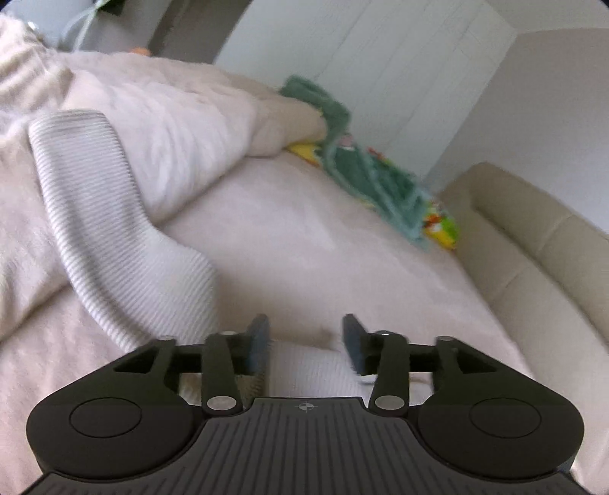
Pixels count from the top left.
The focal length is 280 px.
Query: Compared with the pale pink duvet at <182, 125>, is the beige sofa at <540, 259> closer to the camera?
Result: no
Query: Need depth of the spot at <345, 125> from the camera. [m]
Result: ~1.143 metres
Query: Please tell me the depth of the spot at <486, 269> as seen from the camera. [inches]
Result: ~43.5 inches
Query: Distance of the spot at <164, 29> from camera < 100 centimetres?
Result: no
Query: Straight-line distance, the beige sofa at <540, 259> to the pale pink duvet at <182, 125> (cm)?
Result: ~125.7 centimetres
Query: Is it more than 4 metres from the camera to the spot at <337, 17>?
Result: no
